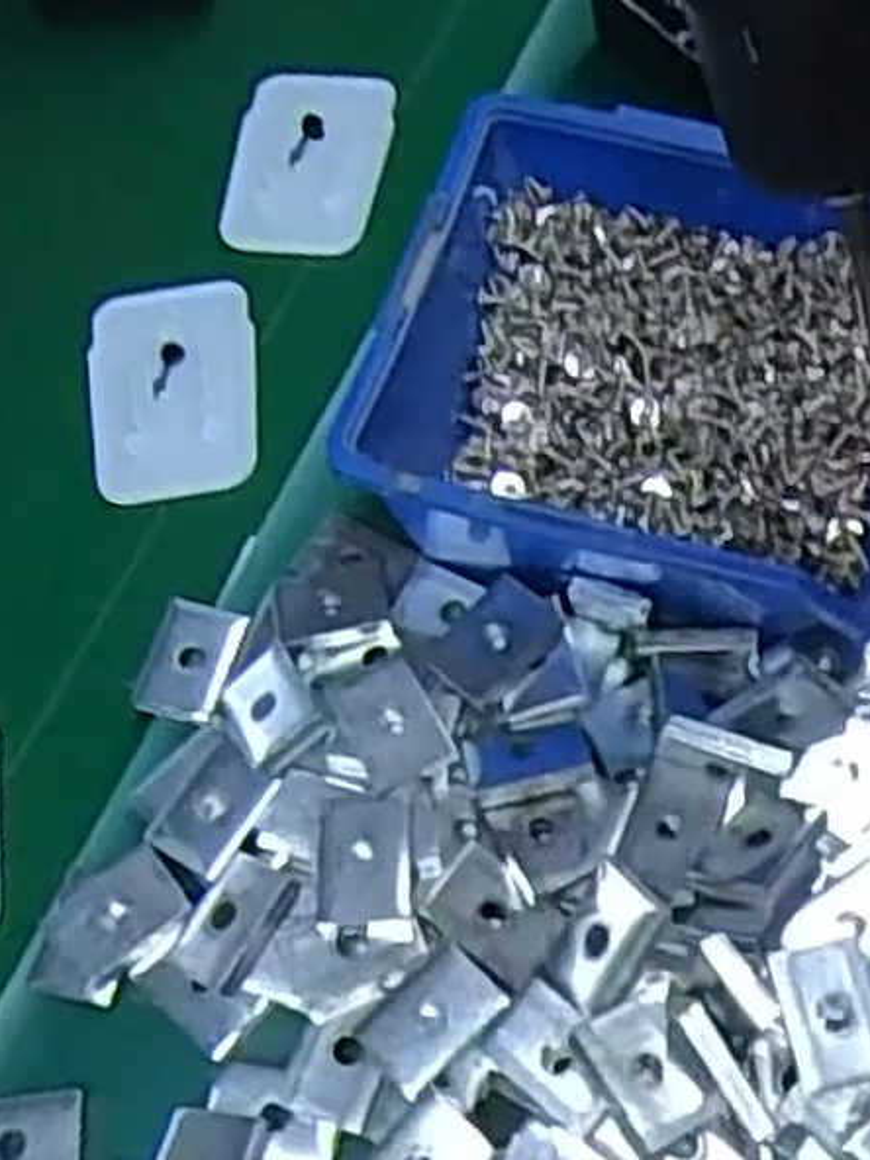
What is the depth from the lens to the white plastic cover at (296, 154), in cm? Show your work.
Edges: (306, 73), (306, 256)
Physical span parallel to the image plane ≈ 5.4 cm
Span in pixels = 256 − 73 = 183 px
Focal length ≈ 1460 px
Depth = focal length × physical span ÷ span in pixels = 1460 × 5.4 ÷ 183 = 43.1 cm
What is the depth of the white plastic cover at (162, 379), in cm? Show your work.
Edges: (172, 286), (172, 500)
Physical span parallel to the image plane ≈ 5.8 cm
Span in pixels = 500 − 286 = 214 px
Depth = focal length × physical span ÷ span in pixels = 1460 × 5.8 ÷ 214 = 39.6 cm
